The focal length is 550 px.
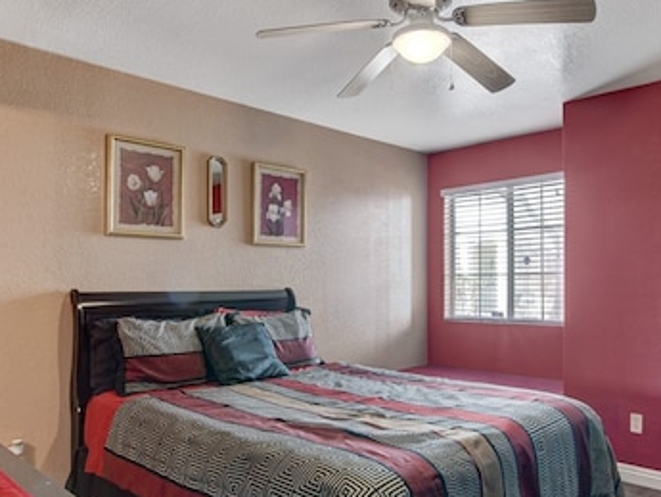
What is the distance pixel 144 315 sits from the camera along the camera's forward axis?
131 inches

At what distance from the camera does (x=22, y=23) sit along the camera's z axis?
2.87 m

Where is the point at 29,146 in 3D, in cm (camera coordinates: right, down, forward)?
(-155, -51, 309)

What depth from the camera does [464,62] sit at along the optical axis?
242 centimetres

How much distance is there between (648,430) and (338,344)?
7.46 feet

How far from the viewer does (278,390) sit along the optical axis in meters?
2.80

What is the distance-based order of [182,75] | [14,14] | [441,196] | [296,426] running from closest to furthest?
[296,426] < [14,14] < [182,75] < [441,196]

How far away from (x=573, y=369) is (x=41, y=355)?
10.7ft

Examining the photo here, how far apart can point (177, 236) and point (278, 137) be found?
1.10 m

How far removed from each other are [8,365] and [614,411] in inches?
139

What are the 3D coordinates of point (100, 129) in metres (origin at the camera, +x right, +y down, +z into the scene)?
(-1.29, -0.65, 3.34)

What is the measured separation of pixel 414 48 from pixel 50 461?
2768mm

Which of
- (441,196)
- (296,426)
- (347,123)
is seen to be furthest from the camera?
(441,196)

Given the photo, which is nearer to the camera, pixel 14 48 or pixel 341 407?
pixel 341 407

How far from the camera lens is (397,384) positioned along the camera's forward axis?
2904 mm

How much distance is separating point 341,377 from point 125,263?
4.72ft

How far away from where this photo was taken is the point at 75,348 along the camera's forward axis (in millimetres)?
3111

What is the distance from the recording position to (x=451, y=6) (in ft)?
8.14

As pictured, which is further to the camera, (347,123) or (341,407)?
(347,123)

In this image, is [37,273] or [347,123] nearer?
[37,273]

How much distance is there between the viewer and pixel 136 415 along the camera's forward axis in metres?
2.54

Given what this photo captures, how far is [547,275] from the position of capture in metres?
4.44

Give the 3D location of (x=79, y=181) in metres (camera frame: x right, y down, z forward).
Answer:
(-1.38, -0.35, 3.25)
